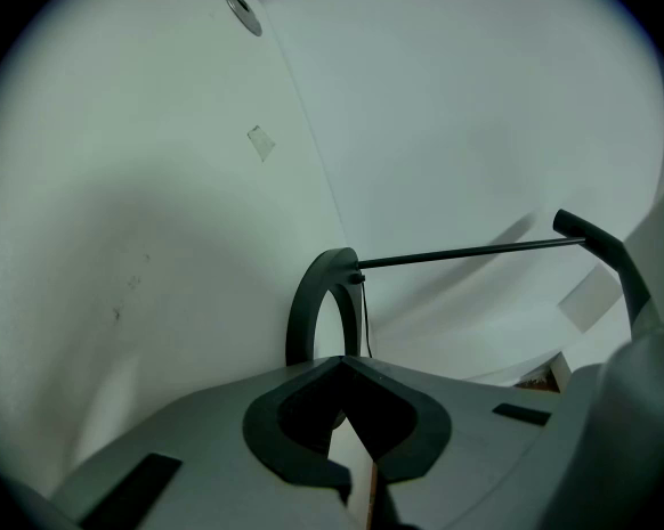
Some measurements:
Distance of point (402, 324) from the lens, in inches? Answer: around 15.6 inches
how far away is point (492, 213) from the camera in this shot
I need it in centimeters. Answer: around 21.8 centimeters
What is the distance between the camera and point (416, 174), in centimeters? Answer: around 21.1 centimeters
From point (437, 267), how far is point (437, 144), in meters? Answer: around 0.207 meters
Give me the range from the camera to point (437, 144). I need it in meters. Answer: around 0.181 meters
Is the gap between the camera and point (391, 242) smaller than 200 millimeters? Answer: no
